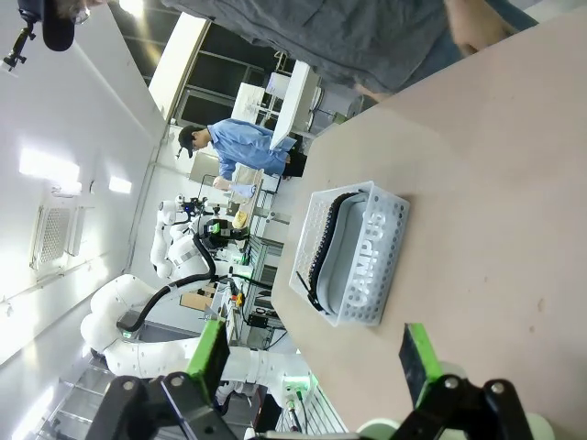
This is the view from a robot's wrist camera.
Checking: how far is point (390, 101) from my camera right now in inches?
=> 24.0
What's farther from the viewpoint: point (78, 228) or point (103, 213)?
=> point (103, 213)
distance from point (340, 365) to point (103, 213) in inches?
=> 161.5
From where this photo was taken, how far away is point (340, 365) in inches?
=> 21.4
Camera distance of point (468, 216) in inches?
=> 13.6
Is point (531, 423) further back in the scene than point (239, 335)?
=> No
